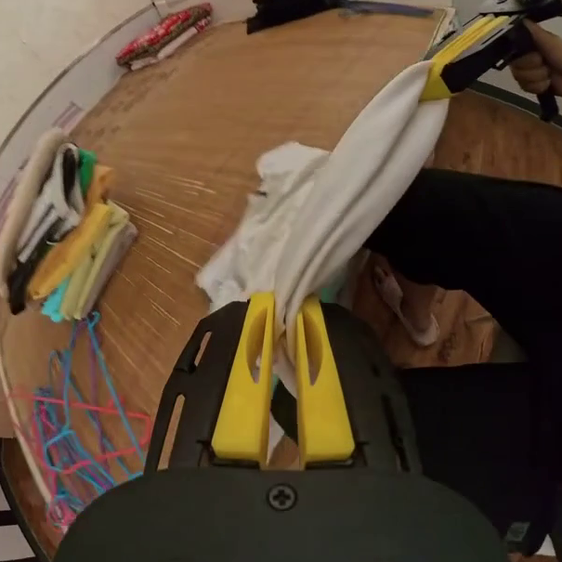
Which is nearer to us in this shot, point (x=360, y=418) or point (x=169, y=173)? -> point (x=360, y=418)
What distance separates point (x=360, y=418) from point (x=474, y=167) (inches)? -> About 64.6 inches, straight-line.
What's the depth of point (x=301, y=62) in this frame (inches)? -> Estimated at 25.0 inches.
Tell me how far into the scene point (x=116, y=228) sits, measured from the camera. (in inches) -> About 19.8 inches from the camera.
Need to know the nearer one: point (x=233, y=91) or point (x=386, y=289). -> point (x=233, y=91)
